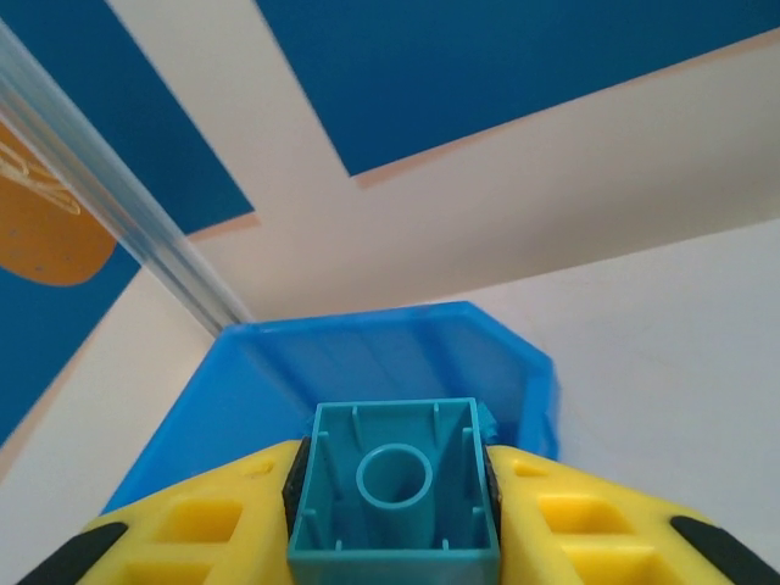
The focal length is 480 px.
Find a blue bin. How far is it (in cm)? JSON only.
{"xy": [258, 386], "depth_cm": 37.7}
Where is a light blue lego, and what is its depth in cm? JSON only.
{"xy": [394, 508], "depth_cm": 7.4}
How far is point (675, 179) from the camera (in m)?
0.408
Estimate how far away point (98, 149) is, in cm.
45.7
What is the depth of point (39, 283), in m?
0.411
